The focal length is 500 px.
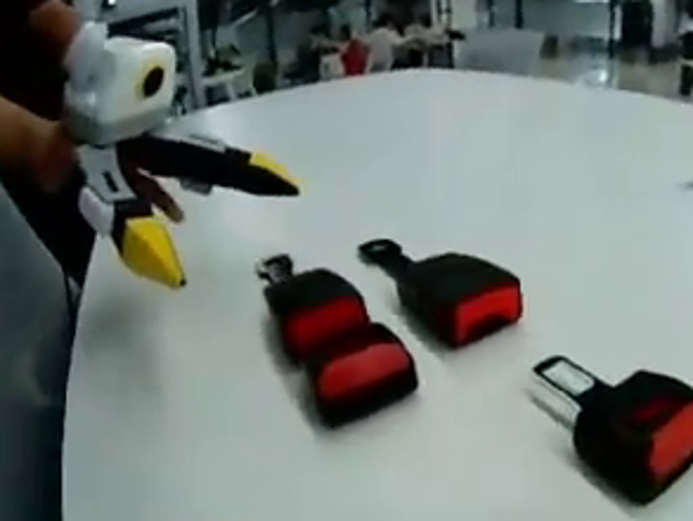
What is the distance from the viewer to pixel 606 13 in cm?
497.0

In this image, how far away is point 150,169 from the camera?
36.6cm

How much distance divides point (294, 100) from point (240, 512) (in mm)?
1313

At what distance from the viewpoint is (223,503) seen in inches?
8.10

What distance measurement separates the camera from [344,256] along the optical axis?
0.41 meters

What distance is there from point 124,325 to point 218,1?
694.8 cm

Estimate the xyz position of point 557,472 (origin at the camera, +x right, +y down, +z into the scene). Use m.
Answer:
(0.085, 0.091, 0.186)

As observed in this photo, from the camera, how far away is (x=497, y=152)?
2.120ft

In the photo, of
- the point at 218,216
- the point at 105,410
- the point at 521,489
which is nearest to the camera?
the point at 521,489

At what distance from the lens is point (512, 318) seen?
0.907ft

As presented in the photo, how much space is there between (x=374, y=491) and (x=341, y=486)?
0.02 m

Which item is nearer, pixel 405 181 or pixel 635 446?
pixel 635 446

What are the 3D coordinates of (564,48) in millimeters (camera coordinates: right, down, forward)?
(2396, -2571, 5160)

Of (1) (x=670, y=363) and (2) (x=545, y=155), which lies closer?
(1) (x=670, y=363)

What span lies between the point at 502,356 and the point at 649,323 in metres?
0.10

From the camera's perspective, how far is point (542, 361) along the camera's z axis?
25.0 centimetres

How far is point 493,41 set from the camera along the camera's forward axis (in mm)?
1646

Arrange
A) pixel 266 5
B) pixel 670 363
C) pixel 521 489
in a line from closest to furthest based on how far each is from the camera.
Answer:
pixel 521 489 < pixel 670 363 < pixel 266 5

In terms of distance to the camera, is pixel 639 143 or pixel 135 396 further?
pixel 639 143

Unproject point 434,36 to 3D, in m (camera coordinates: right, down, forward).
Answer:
(0.803, -2.401, 4.966)

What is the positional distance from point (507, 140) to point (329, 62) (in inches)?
204.61

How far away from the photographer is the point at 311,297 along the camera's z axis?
0.29 m

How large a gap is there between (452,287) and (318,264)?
15.2 centimetres
